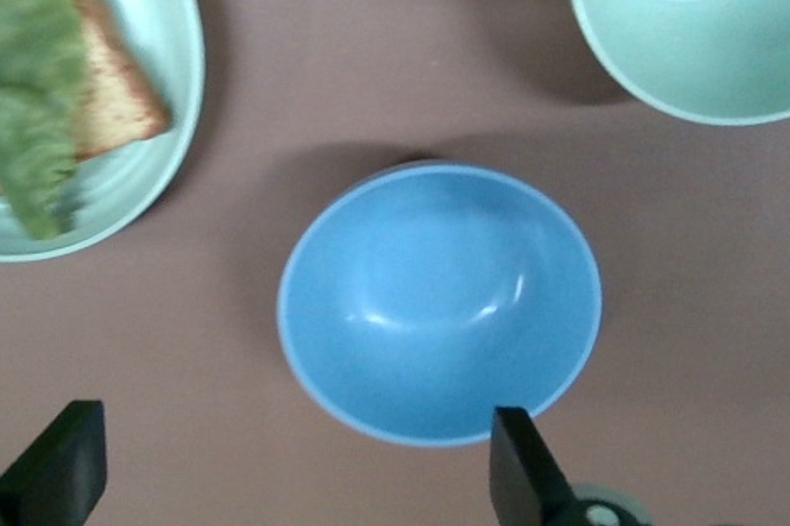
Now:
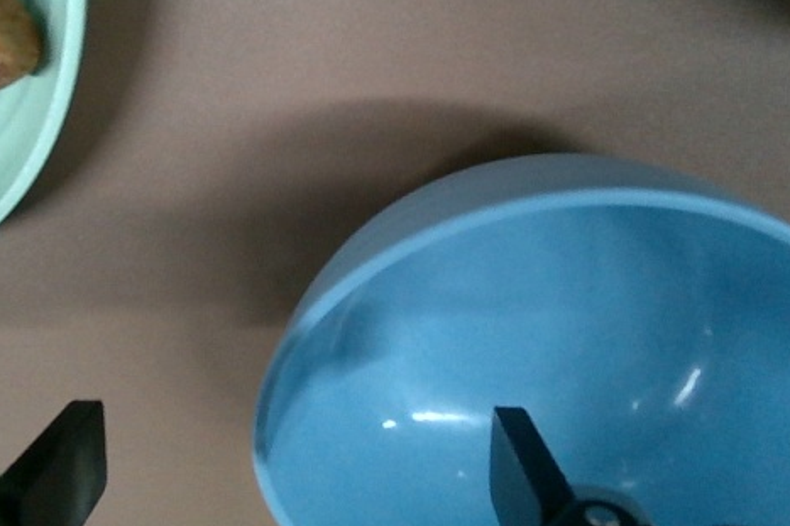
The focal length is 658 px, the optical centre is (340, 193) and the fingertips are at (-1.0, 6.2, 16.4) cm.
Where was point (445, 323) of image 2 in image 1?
[378, 258]
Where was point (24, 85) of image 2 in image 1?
[157, 139]
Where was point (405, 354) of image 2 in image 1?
[359, 281]
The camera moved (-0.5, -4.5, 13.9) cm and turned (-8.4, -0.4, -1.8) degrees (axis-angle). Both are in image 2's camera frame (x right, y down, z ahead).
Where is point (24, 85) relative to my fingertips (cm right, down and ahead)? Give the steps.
Match in image 1: (157, 139)
Lens distortion: small
Without the rotation = (157, 139) rotated by (8.4, 0.4, 1.8) degrees = (161, 34)
Parallax in x = 161 − 24 = 137 px
Pixels from centre = 161 − 340 = -179 px
Depth = (focal length × move right − pixels from centre × move ahead) / parallax = (658 × (-0.5) − (-179) × 13.9) / 137 = (-329 − (-2488.1)) / 137 = 2159.1 / 137 = 15.8 cm
Right of the camera = (x − centre x) × depth / focal length = (24 − 340) × 15.8 / 658 = -7.6 cm
Down from the camera = (y − centre y) × depth / focal length = (85 − 193) × 15.8 / 658 = -2.6 cm
Offset = (right, down, depth) − fingertips = (-7.6, -2.6, 15.8) − (-1.0, 6.2, 16.4) = (-6.6, -8.8, -0.6) cm
Between the fingers? no
